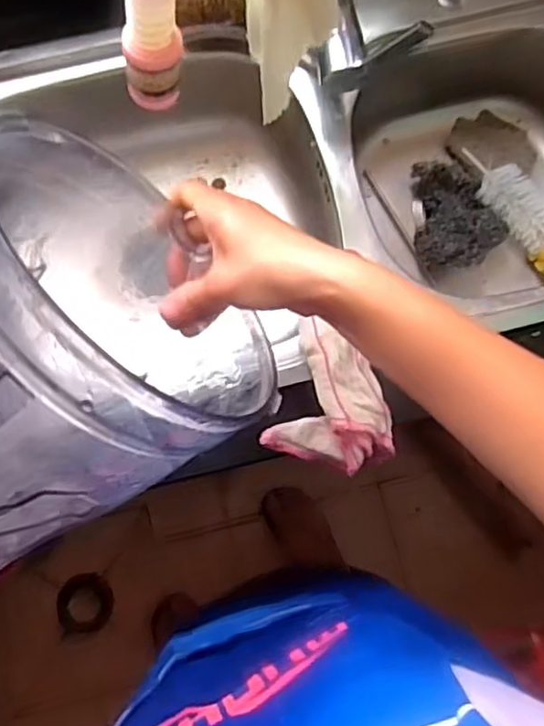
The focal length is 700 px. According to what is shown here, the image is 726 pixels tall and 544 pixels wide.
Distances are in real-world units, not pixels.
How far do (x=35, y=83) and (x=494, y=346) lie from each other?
0.552 metres

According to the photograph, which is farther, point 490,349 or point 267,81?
point 267,81

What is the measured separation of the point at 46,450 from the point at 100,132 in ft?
1.950

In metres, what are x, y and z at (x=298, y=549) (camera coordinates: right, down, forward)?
(0.048, 0.338, 1.336)

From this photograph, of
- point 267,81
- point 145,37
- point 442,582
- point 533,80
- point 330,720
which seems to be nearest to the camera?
point 330,720

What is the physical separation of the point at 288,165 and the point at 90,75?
0.742 feet

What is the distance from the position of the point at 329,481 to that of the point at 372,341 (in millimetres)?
968

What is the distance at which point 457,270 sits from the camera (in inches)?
29.63

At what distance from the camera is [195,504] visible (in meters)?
1.344

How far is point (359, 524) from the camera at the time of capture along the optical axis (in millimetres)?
1333

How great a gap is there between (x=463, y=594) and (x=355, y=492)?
24.8cm

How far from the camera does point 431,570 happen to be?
1.269 metres

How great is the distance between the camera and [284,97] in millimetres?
562

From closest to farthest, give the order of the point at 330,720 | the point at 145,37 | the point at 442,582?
the point at 330,720 → the point at 145,37 → the point at 442,582

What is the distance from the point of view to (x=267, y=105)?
567 mm

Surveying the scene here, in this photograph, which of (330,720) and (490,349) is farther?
(490,349)

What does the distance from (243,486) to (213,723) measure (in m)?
0.944

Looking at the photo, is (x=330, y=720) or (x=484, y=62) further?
(x=484, y=62)

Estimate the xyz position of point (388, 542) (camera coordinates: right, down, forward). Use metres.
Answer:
(0.212, 0.322, 1.323)

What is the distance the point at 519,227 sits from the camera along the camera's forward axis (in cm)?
75.9

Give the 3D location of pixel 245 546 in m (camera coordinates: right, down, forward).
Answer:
(-0.050, 0.331, 1.327)

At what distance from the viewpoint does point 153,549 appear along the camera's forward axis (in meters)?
1.352

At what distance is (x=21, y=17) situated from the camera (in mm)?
665
